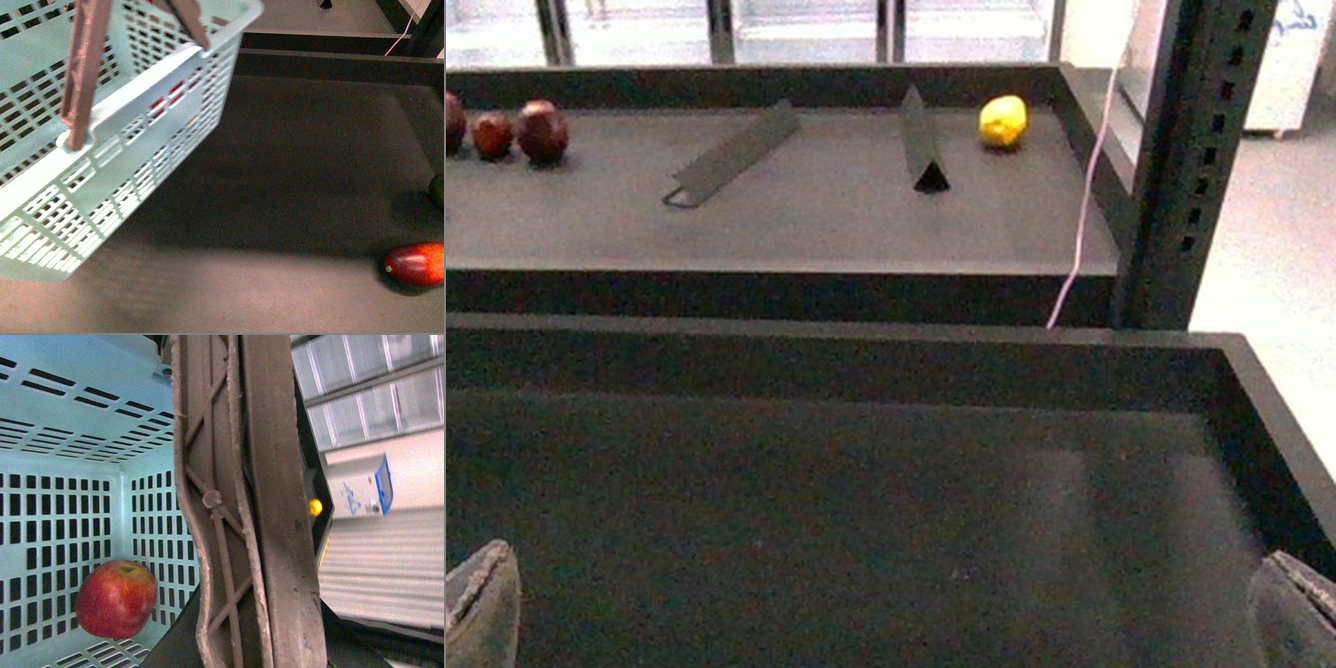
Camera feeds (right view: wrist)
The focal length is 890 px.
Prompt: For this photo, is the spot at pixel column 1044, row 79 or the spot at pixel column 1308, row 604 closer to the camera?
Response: the spot at pixel column 1308, row 604

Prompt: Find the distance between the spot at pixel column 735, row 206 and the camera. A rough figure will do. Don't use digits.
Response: one thousand one hundred fifty-two millimetres

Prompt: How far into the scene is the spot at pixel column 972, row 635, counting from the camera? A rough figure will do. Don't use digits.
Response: five hundred eighty-six millimetres

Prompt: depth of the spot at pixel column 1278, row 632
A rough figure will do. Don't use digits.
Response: ninety-eight millimetres

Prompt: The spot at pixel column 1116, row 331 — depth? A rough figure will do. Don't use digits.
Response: seven hundred ninety-eight millimetres

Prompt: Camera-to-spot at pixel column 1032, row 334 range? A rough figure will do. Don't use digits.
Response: seven hundred ninety millimetres

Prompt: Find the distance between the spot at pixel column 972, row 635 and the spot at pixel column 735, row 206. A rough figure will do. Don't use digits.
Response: seven hundred twenty-one millimetres

